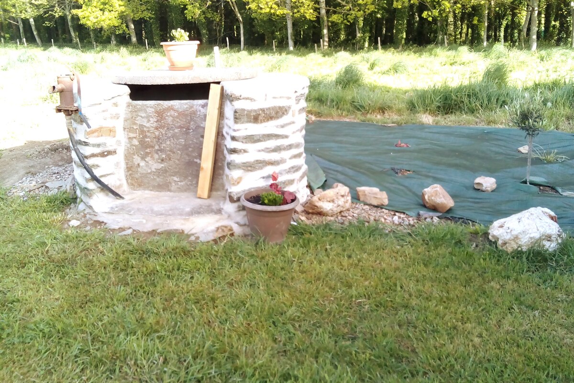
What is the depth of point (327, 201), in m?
3.795
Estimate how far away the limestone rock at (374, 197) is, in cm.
407.4
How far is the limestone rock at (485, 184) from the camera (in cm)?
418.8
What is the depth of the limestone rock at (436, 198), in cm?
389.5
